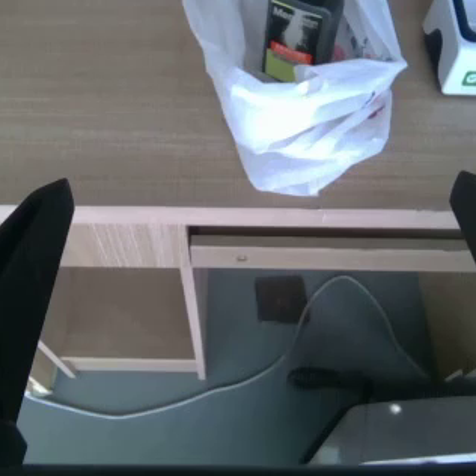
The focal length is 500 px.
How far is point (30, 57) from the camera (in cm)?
53.0
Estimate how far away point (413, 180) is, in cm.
44.5
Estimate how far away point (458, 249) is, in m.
0.53
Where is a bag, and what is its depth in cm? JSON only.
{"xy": [309, 124], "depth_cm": 37.4}
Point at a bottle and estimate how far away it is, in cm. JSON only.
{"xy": [306, 3], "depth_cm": 42.2}
